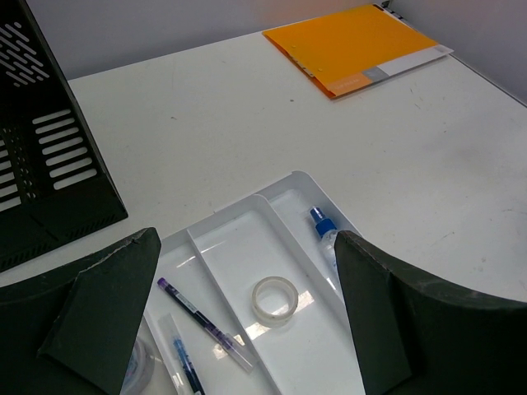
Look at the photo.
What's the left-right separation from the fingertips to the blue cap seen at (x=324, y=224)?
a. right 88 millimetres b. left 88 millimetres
a.
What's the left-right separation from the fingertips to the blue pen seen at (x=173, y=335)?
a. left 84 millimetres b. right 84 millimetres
a.
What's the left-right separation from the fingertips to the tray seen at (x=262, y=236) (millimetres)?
right 11 millimetres
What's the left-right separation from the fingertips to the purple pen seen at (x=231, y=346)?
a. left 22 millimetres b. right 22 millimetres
a.
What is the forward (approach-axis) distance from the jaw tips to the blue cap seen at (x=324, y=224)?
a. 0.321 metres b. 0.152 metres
b.
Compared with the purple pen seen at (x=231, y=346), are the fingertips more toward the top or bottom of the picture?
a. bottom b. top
b.
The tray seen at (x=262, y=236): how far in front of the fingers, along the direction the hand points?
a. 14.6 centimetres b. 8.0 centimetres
a.
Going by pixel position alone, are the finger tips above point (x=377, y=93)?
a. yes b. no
b.
